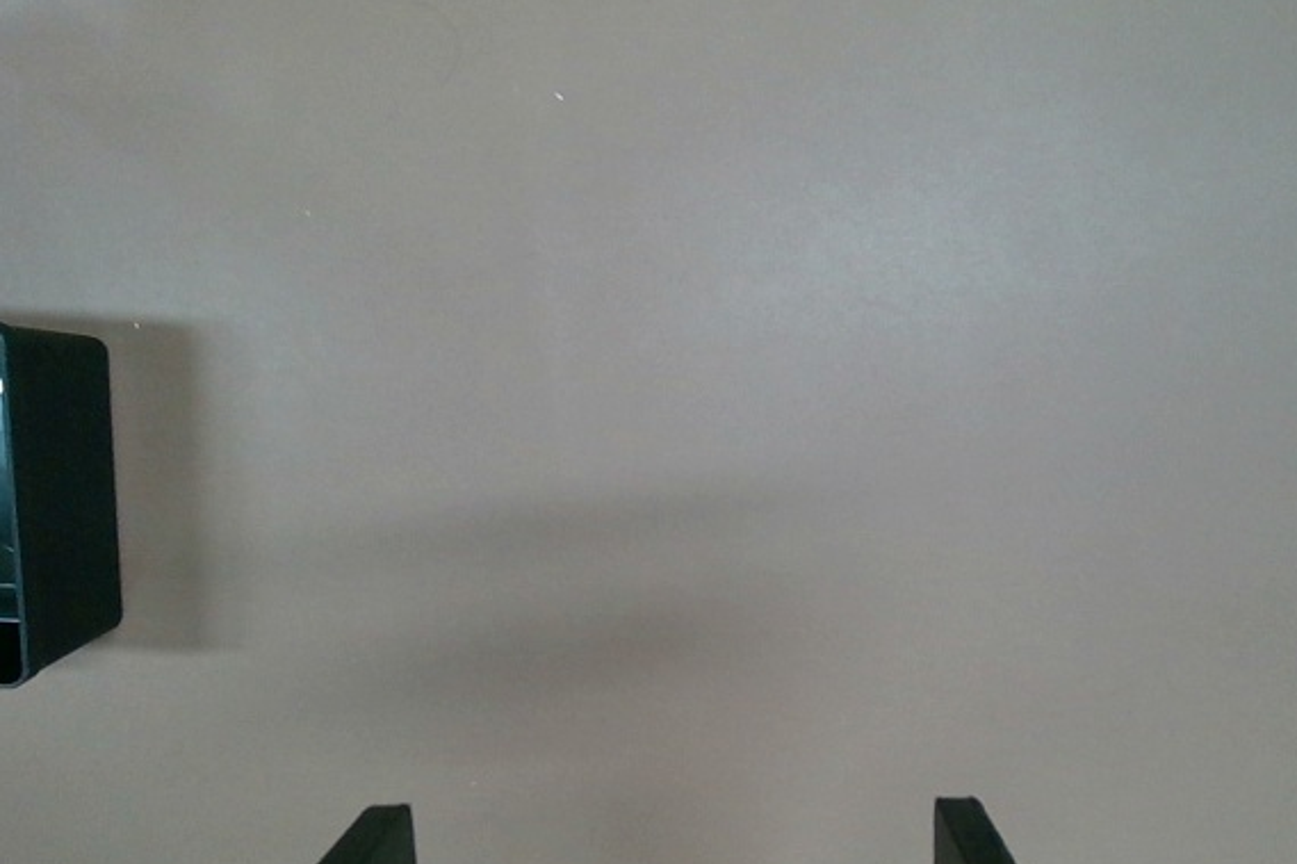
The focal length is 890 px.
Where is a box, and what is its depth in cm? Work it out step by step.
Location: (49, 507)
Edges: (61, 333), (61, 657)
Apparent span = 657 − 333 = 324 px
Actual span ≈ 22.1 cm
Distance from the camera = focal length × actual span ÷ apparent span = 890 × 22.1 ÷ 324 = 60.7 cm
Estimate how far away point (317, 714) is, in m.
0.69
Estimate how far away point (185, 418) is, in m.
0.65
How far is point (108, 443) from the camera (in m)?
0.64
